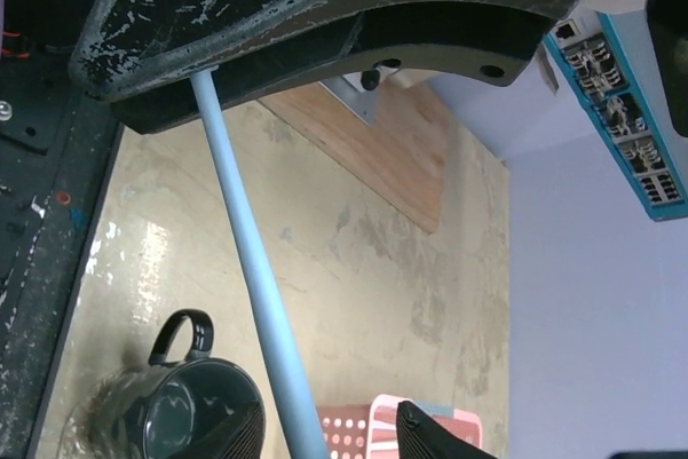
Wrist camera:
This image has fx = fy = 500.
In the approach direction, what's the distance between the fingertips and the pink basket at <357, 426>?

16.1 centimeters

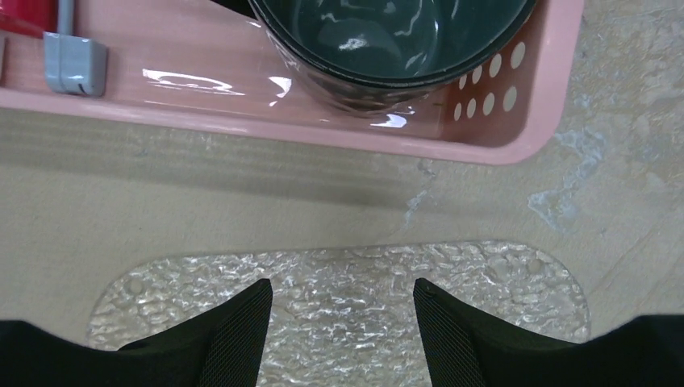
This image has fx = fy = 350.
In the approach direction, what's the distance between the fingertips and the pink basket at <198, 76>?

9.7 centimeters

